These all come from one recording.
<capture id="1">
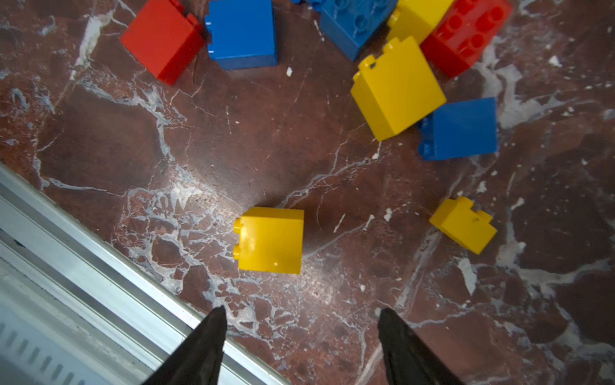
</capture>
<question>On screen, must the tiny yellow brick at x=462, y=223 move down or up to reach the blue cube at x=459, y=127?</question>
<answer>up</answer>
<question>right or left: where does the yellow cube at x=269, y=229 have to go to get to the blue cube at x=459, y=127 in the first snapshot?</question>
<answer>right</answer>
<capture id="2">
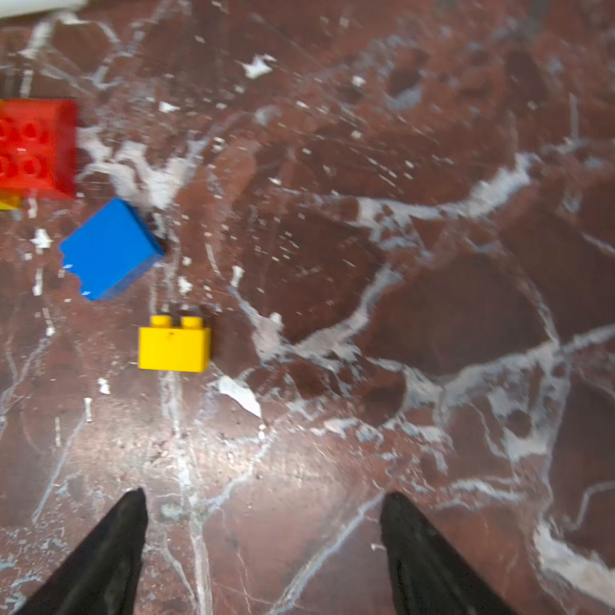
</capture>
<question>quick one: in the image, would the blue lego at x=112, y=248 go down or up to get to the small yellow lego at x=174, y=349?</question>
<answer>down</answer>
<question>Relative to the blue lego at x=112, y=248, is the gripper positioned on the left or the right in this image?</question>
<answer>right</answer>
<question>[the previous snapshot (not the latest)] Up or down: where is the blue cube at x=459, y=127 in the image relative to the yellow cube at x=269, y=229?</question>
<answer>up</answer>
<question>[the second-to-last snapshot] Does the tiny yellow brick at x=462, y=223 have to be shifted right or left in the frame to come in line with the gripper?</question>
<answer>left</answer>
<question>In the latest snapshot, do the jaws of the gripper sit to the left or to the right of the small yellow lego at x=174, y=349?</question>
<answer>right</answer>
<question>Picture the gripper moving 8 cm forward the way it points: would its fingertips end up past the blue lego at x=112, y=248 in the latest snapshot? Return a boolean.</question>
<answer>false</answer>
